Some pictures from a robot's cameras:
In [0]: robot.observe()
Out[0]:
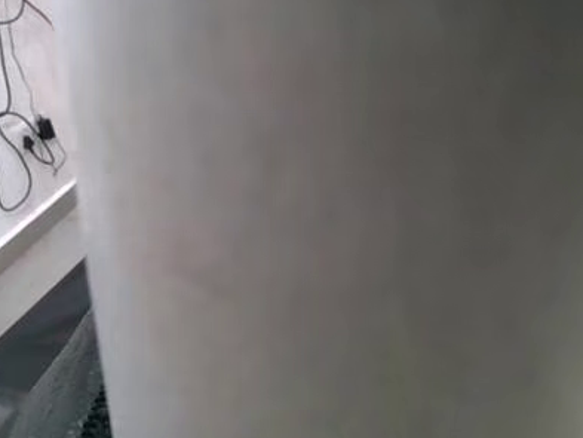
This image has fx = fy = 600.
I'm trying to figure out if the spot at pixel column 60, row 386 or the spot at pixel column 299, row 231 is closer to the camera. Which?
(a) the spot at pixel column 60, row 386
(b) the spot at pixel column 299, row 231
(b)
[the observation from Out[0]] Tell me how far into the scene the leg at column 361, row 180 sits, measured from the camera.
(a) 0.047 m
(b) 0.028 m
(a)
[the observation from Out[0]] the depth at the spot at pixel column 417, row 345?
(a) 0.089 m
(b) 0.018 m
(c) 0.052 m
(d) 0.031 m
(c)
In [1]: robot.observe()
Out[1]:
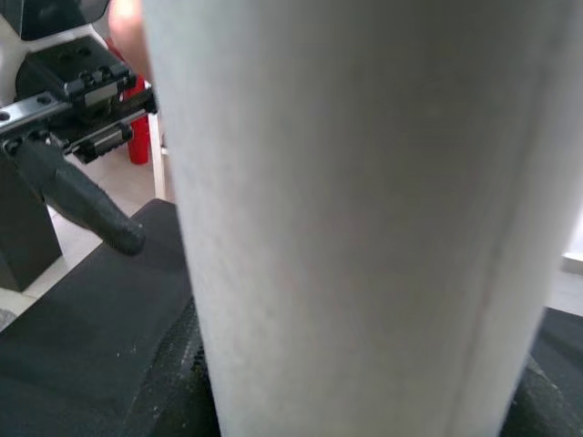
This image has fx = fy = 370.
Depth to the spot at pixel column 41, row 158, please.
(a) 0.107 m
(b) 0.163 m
(b)
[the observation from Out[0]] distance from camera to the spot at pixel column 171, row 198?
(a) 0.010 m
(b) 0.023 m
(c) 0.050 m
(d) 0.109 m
(c)
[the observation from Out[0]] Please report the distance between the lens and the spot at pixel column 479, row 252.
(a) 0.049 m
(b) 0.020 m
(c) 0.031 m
(a)
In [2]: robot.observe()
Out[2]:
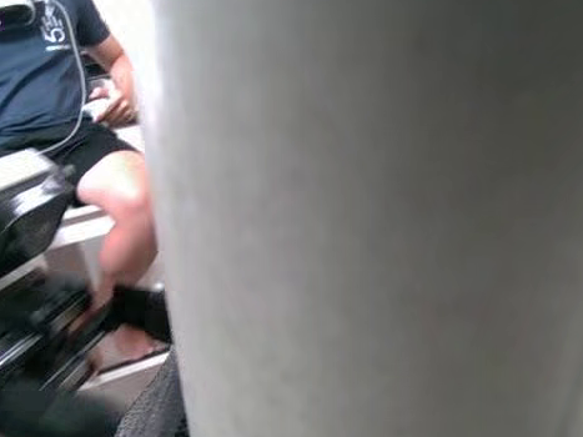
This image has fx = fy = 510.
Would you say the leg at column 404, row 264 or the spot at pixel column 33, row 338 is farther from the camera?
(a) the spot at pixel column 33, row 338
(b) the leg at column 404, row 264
(a)
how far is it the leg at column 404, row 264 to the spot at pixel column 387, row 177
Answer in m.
0.008 m
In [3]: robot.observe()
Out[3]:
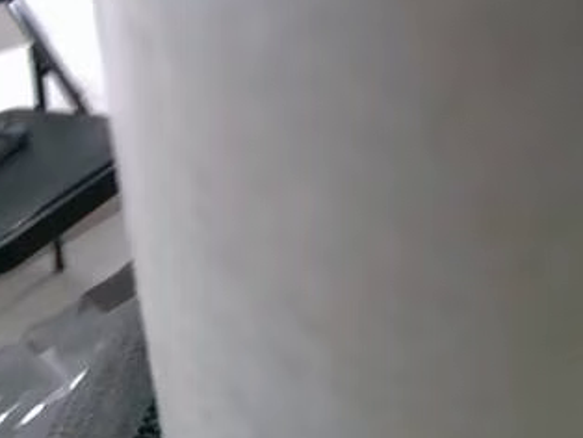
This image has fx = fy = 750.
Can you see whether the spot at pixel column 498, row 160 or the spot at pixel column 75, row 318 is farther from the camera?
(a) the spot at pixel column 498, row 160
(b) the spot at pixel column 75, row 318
(b)
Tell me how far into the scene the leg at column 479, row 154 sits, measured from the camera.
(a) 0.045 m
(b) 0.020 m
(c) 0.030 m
(a)
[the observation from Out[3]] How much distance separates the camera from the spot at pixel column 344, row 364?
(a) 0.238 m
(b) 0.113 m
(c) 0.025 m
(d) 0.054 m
(d)
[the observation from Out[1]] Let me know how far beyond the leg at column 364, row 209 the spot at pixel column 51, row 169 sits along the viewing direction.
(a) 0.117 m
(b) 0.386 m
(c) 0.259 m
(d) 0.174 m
(a)
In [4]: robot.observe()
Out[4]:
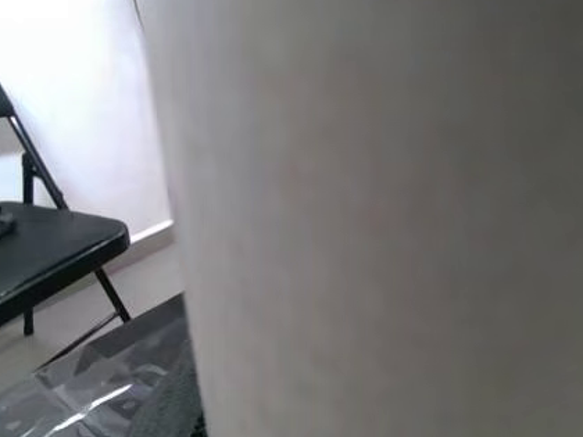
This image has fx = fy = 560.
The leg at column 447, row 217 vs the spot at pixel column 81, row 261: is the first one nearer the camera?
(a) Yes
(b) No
(a)
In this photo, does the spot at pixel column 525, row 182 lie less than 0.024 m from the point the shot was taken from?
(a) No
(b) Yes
(a)
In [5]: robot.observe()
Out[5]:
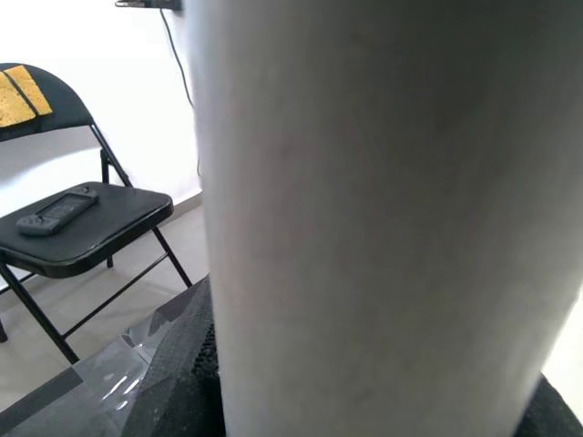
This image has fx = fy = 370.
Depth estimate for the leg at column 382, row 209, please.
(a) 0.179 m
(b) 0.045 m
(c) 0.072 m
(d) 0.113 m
(b)
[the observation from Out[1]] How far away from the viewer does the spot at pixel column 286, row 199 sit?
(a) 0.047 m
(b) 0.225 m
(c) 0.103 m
(a)
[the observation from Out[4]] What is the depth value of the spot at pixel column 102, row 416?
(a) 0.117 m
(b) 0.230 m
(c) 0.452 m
(b)
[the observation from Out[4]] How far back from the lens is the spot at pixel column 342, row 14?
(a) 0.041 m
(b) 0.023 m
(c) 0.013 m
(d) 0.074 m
(a)
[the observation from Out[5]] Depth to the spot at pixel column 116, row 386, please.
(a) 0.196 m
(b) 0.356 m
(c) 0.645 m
(a)
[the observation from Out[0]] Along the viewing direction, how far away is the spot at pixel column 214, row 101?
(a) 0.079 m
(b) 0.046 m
(b)
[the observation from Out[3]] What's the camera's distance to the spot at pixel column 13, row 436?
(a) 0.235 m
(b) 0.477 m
(a)
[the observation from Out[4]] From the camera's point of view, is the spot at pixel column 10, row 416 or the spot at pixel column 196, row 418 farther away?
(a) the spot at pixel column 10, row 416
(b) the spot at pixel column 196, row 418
(a)
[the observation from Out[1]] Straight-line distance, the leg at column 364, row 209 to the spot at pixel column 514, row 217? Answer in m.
0.020 m
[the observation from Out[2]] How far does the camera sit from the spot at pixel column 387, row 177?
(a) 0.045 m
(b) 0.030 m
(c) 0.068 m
(a)
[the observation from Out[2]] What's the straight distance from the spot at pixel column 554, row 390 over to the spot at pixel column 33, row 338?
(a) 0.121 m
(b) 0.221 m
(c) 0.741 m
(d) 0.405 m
(b)
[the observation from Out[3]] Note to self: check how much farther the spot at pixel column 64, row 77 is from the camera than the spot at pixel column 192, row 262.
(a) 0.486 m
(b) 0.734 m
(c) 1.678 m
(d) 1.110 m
(d)
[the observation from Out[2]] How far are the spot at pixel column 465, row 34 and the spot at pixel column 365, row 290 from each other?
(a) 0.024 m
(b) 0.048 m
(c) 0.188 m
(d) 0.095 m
(a)
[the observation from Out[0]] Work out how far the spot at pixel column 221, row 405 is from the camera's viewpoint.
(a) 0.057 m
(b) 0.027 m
(a)
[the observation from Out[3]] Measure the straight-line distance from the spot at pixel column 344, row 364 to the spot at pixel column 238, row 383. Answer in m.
0.010 m
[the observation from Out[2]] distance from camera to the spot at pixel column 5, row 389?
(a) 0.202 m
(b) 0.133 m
(a)
